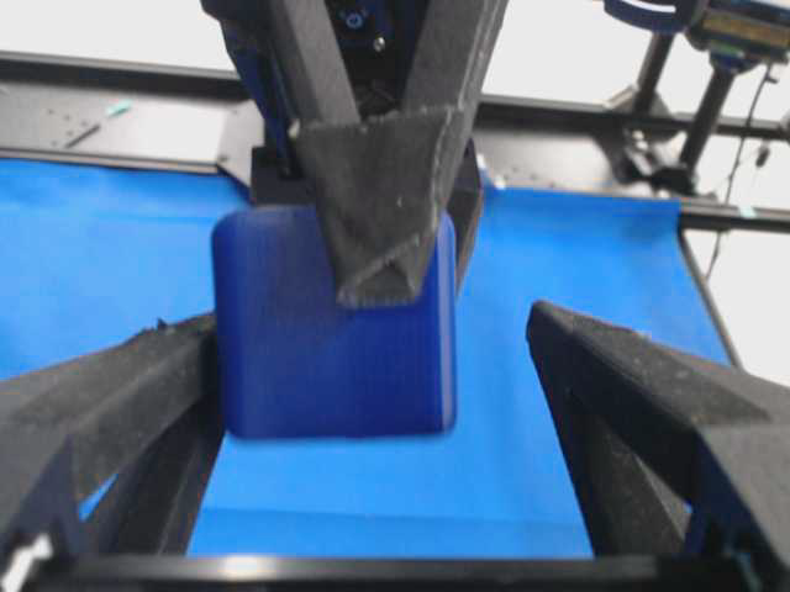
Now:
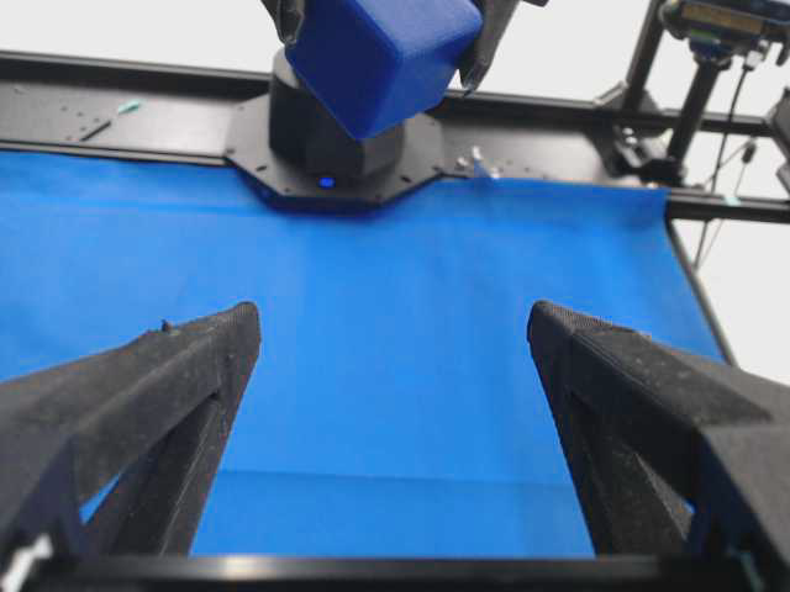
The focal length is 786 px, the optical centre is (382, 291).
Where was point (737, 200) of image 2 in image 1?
[753, 211]
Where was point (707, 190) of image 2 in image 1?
[721, 200]
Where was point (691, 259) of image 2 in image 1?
[704, 271]
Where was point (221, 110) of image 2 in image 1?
[214, 113]
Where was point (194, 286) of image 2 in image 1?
[181, 303]
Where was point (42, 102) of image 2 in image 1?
[29, 105]
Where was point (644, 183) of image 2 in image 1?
[655, 191]
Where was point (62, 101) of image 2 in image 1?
[49, 104]
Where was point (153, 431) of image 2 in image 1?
on the gripper
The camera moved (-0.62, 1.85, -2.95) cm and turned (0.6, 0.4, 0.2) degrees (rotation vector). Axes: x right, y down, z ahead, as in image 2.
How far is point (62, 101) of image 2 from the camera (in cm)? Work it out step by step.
In image 1: (49, 104)
Lens distortion: small
Corrected for the turn = (49, 104) rotated by (-0.6, -0.4, -0.2) degrees = (43, 113)
Shift in x = 43 − 62 = -19 px
Pixels from centre = 43 − 382 = -339 px
Depth = (focal length × move right − pixels from centre × move ahead) ÷ shift = (786 × (-0.62) − (-339) × (-2.95)) ÷ (-19) = (-487.32 − 1000.05) ÷ (-19) = -1487.37 ÷ (-19) = 78.3 cm
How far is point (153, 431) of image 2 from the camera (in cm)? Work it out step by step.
In image 1: it moves with the camera, so can't triangulate
Depth ≈ 11.4 cm
